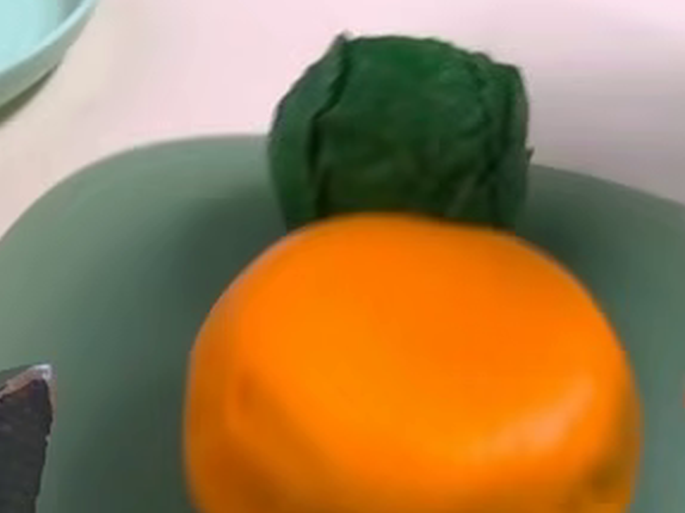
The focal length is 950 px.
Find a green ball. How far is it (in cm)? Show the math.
Pixel: (395, 122)
Edges: (271, 130), (526, 133)
Size in pixels = sqrt((526 - 271)**2 + (133 - 130)**2) = 255 px
Physical size ~ 5.4 cm
Distance = focal length * physical size / size in pixels = 950 * 5.4 / 255 = 20.1 cm
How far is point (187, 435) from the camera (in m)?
0.15
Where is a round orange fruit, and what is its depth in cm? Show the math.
Pixel: (416, 413)
Edges: (184, 427), (640, 427)
Size in pixels = 640 - 184 = 456 px
Physical size ~ 7.0 cm
Distance = focal length * physical size / size in pixels = 950 * 7.0 / 456 = 14.6 cm
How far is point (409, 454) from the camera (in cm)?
12.9
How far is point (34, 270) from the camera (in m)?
0.22
